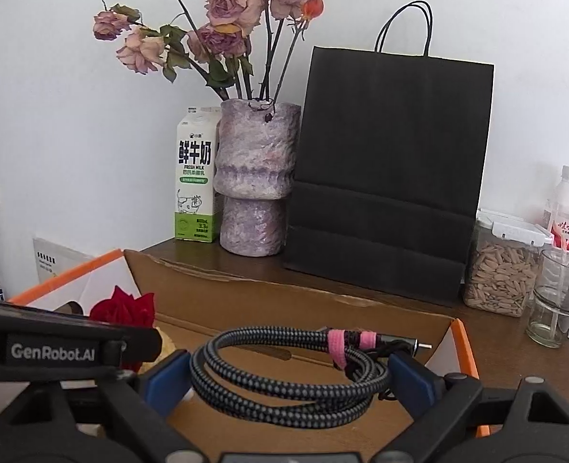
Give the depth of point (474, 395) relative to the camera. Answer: about 0.073 m
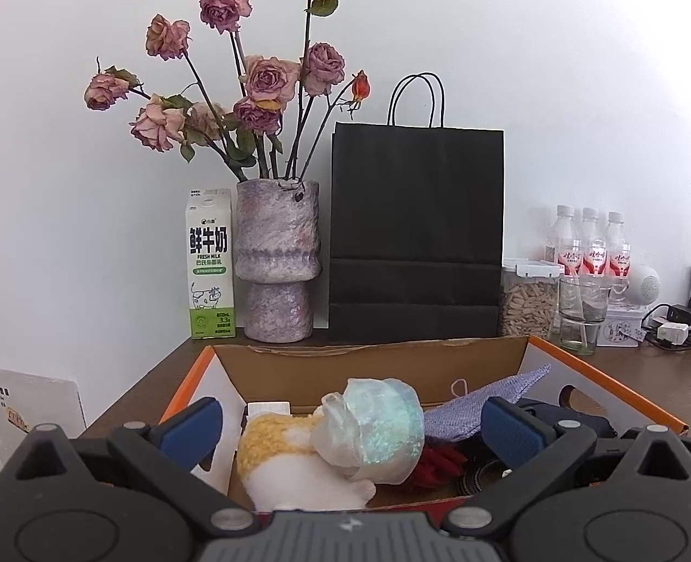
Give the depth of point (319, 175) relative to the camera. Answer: about 0.651 m
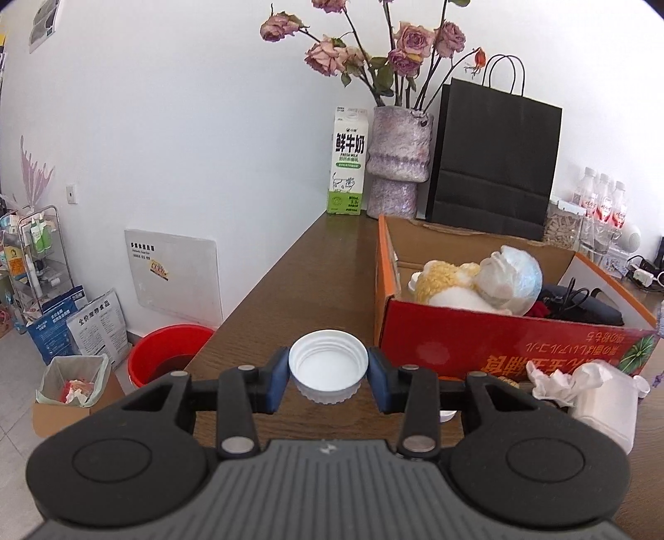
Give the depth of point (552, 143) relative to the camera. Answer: about 0.464 m
